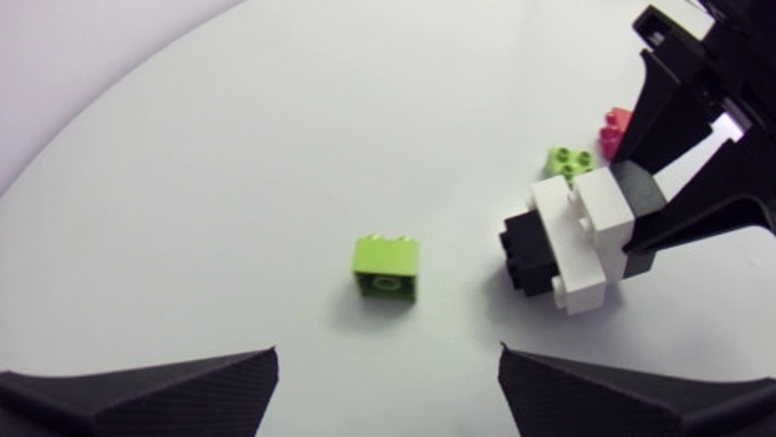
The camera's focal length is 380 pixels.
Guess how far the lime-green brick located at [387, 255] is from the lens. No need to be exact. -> 7 in
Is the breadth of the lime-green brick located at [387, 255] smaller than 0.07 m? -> Yes
